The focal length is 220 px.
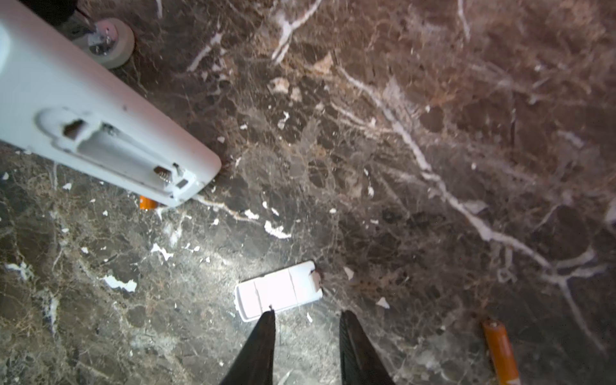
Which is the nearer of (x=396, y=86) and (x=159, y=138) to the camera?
(x=159, y=138)

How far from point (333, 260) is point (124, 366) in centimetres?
18.1

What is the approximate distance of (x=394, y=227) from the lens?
0.145 metres

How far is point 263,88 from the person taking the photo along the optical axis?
0.543 feet

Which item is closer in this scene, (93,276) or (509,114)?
(509,114)

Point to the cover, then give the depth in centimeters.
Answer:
(278, 293), 15.1 centimeters

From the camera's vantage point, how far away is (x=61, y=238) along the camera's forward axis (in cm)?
18.4

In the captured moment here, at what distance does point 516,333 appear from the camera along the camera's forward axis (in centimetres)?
13.1

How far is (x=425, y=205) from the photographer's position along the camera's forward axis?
0.143 m

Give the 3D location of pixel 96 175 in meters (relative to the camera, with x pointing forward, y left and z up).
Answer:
(0.114, 0.110, 0.012)

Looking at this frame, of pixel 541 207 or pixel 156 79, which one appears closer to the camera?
pixel 541 207

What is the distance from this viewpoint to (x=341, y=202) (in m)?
0.152

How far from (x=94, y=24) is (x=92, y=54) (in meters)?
0.022

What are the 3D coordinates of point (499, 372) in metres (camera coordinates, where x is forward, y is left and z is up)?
(0.125, -0.113, -0.094)

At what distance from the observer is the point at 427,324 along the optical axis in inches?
5.46

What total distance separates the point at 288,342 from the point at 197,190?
118 millimetres

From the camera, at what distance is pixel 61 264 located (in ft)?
0.597

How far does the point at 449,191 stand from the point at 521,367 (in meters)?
0.107
